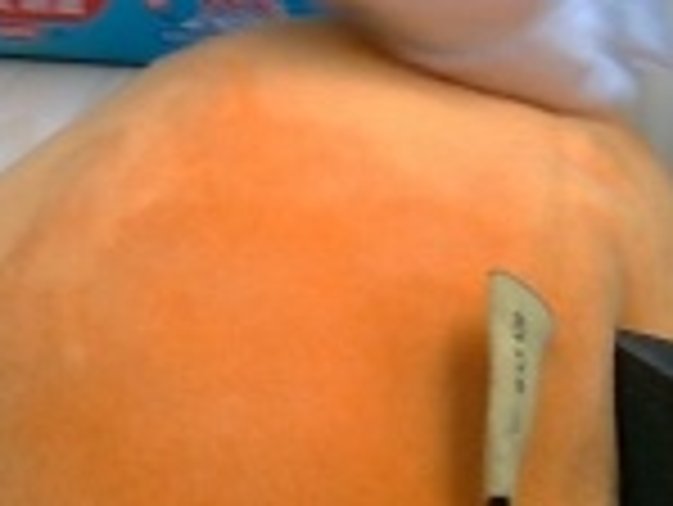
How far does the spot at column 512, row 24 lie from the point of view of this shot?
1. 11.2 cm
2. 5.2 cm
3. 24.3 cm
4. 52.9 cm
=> 1.
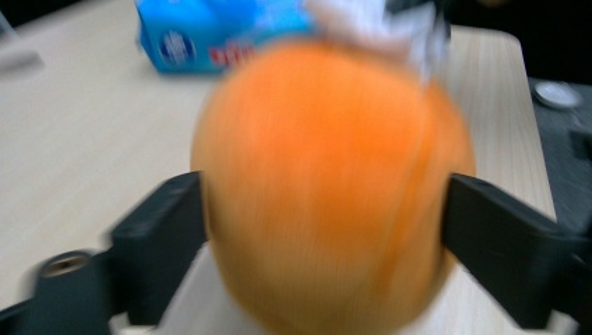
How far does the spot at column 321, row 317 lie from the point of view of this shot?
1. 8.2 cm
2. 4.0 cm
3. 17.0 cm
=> 1.
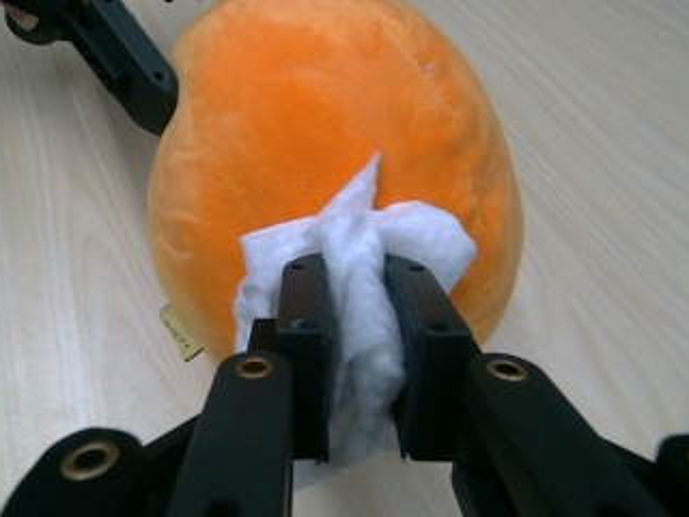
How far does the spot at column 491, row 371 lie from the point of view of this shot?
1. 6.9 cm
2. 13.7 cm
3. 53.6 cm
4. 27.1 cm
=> 1.
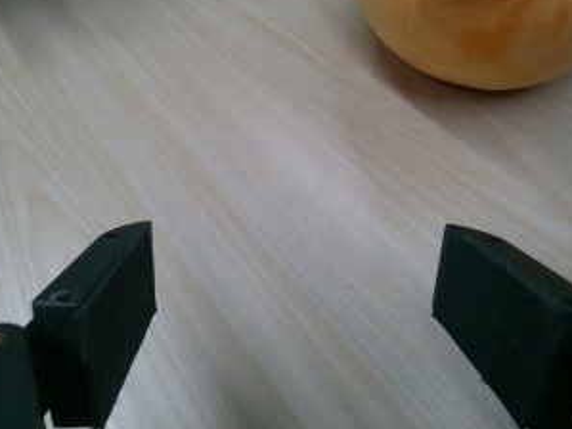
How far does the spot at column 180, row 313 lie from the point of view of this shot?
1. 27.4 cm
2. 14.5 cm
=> 2.
